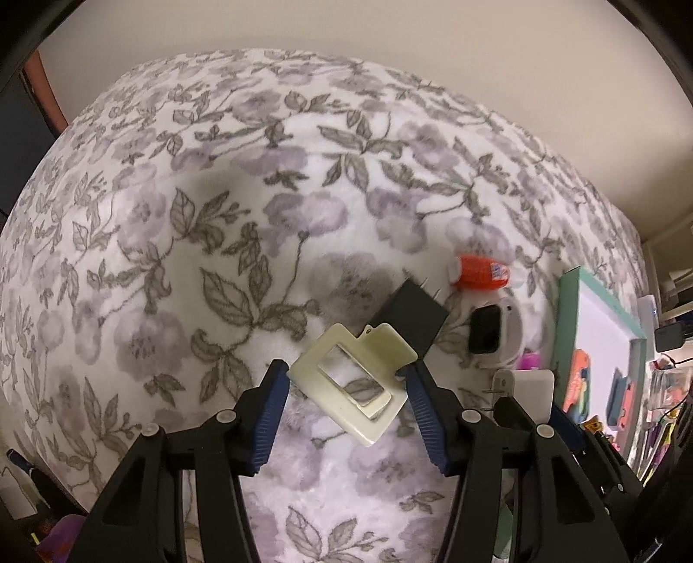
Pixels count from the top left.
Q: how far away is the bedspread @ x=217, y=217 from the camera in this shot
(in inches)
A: 7.7 inches
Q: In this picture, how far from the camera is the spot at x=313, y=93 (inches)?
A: 10.1 inches
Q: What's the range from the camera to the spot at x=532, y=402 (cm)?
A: 13.5 centimetres
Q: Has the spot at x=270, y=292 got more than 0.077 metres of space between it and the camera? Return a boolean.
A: True
